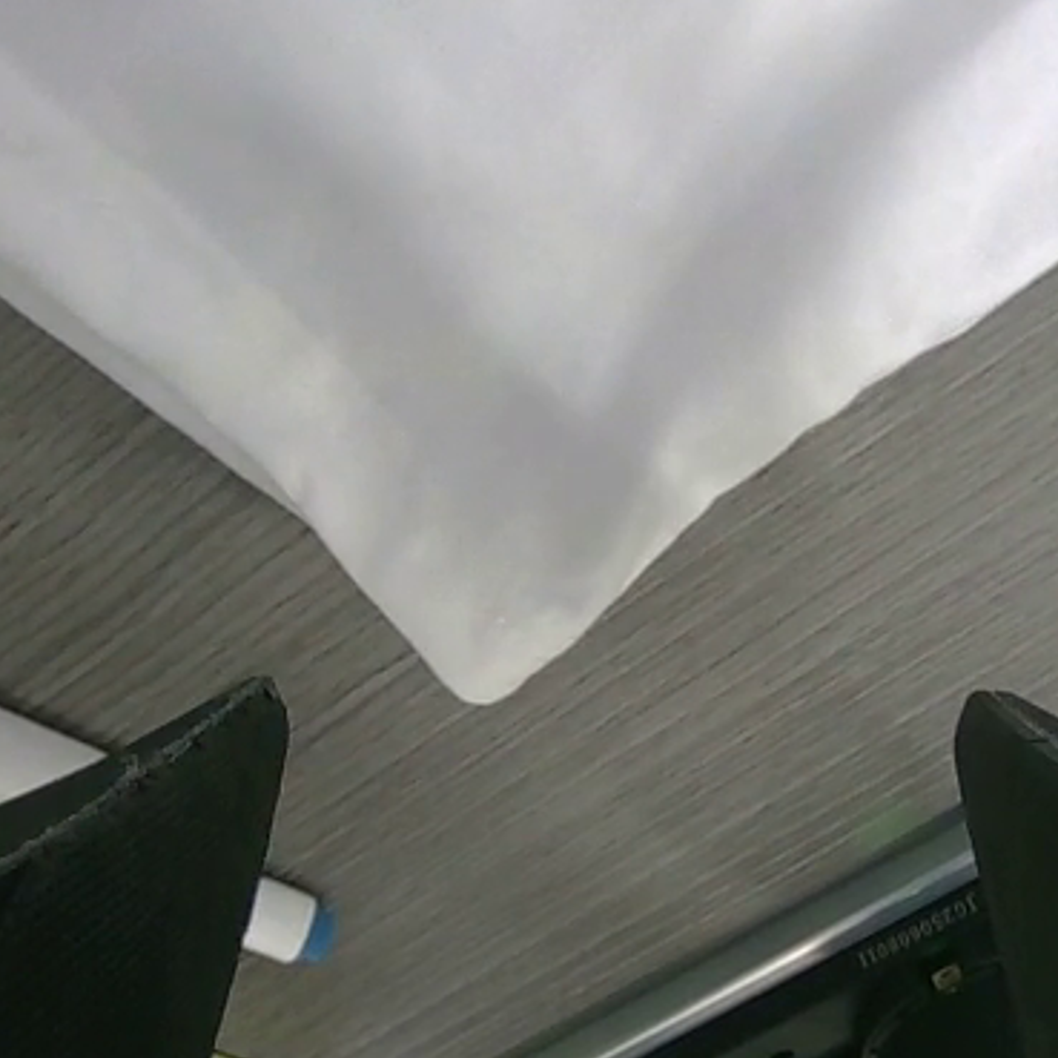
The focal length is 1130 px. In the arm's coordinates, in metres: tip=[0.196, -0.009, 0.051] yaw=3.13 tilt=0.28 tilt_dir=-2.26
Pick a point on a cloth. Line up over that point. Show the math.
Cloth: at (491, 202)
Where the gripper would land: (608, 610)
Gap right in the picture ≈ -0.011 m
Gap up in the picture ≈ 0.054 m
Picture right, in the arm's axes = (cos(yaw), sin(yaw)) = (cos(3.13), sin(3.13)) = (-1.000, 0.012)
Picture up, in the arm's axes = (-sin(yaw), cos(yaw)) = (-0.012, -1.000)
Move = gap right · picture right + gap up · picture up = -0.011 · (-1.000, 0.012) + 0.054 · (-0.012, -1.000) = (0.010, -0.054) m
New position = tip + move = (0.196, -0.009) + (0.010, -0.054) = (0.206, -0.063) m
Distance to move = √(0.010² + (-0.054)²) = 0.055 m
Lined up already (within 0.02 m)? 0.055 ≥ 0.02, so no
